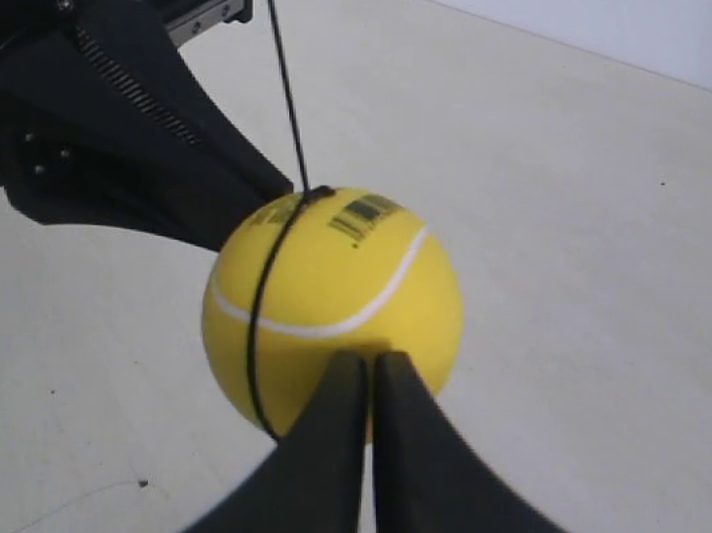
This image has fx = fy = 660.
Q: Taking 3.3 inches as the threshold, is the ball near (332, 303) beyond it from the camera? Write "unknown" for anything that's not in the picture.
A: Yes
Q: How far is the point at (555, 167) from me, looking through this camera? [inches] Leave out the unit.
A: 18.1
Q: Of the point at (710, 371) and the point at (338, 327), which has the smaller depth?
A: point at (338, 327)
